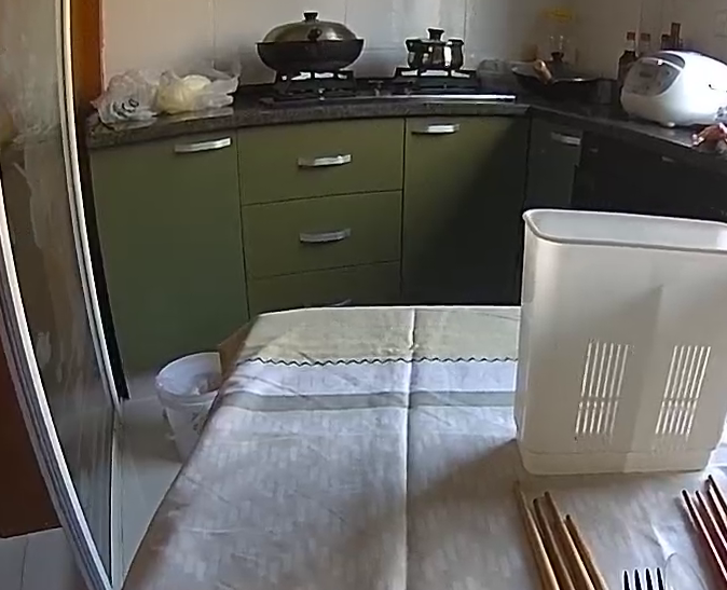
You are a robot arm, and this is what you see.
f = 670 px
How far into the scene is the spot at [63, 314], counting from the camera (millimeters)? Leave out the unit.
1254

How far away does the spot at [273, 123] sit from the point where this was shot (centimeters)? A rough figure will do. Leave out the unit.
176

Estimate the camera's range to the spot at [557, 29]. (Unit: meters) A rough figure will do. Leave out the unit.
2.38

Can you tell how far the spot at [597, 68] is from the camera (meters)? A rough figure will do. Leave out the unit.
2.22

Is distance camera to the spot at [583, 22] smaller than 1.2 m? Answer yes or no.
no

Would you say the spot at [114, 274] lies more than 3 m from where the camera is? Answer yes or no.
no

